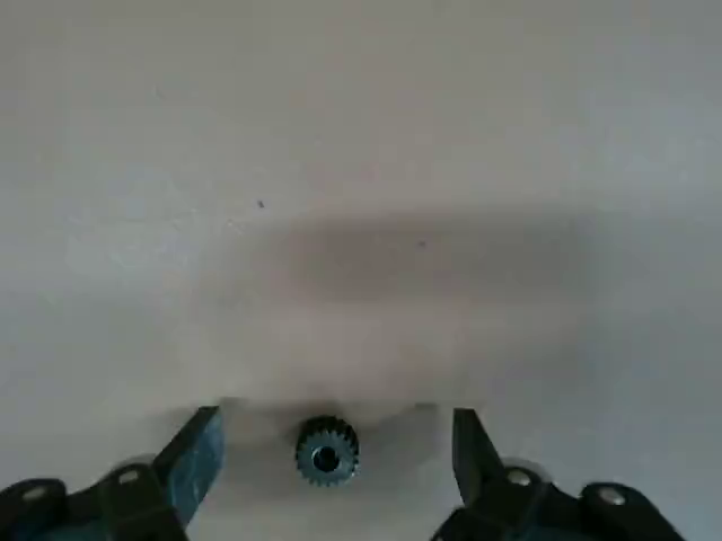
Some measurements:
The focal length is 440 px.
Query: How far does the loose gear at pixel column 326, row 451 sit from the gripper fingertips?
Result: 0.5 inches
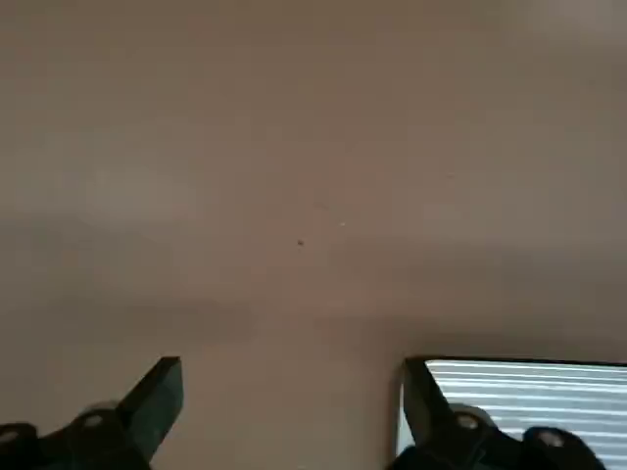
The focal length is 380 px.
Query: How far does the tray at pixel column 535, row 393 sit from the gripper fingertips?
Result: 10.9 inches
